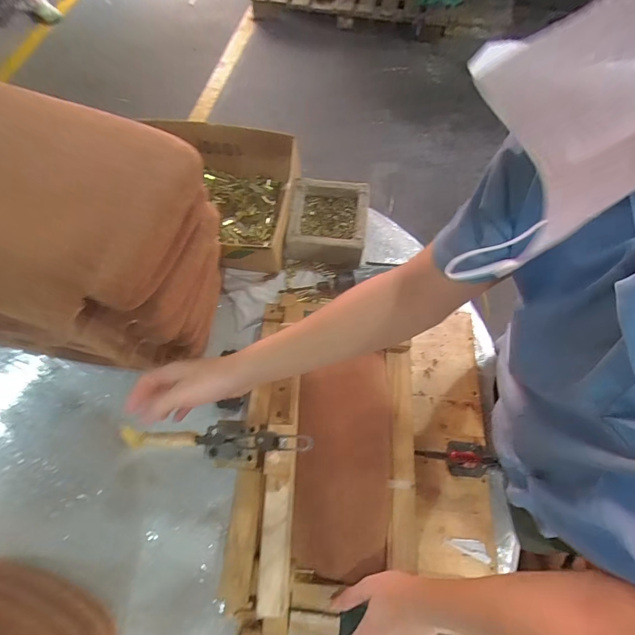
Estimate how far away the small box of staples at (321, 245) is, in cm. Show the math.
Edge pixels: (337, 181), (327, 266)
Physical span: about 18.7 cm
Span in the image = sqrt((337 - 327)^2 + (266 - 181)^2) = 86 px
Focal length: about 360 px
Distance = focal length * physical span / span in the image = 360 * 18.7 / 86 = 78.3 cm
